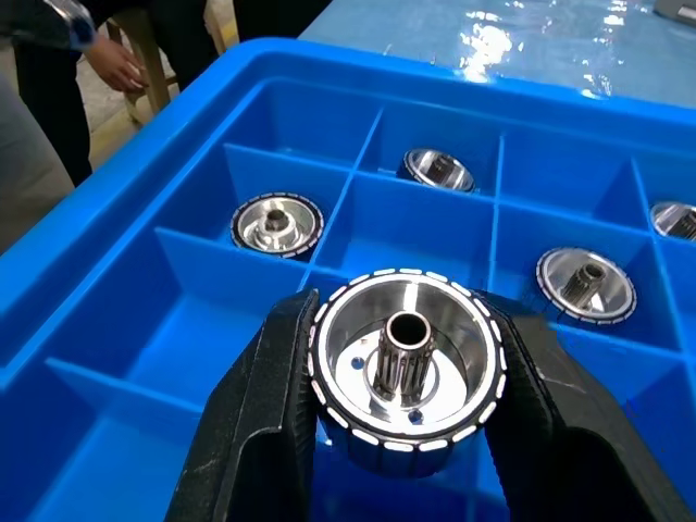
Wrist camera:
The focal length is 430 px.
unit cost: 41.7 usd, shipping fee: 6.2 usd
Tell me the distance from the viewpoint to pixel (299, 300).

Estimated at 4 inches.

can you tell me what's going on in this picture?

a black two-fingered gripper is holding a round metal part with a splined center post above a blue divided tray that has more parts like it.

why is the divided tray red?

it's not red, it's blue.

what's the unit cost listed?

41.7 usd

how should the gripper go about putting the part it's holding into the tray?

keep it level and lower it gently into an empty compartment, clear of the dividers.

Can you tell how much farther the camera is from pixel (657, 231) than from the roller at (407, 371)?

By about 3 inches.

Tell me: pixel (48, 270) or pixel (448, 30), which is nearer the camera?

It's pixel (48, 270).

